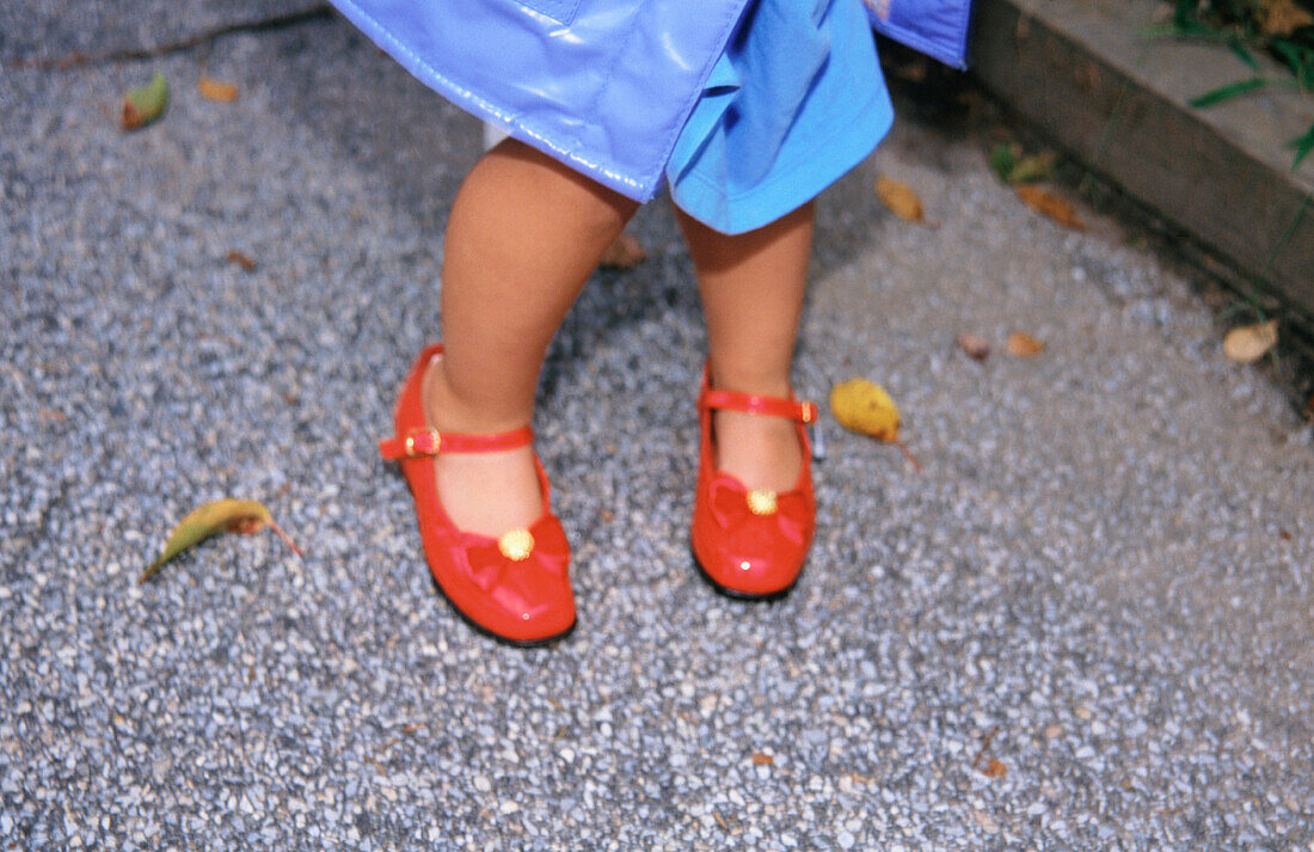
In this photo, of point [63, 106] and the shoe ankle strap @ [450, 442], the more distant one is point [63, 106].
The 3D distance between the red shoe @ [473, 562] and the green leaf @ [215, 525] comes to 0.135 meters.
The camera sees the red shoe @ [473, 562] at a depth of 0.846 meters.
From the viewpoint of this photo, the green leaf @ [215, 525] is 0.866 meters away.
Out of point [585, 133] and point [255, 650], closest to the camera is point [585, 133].
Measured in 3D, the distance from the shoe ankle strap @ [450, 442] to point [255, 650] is 0.139 meters.
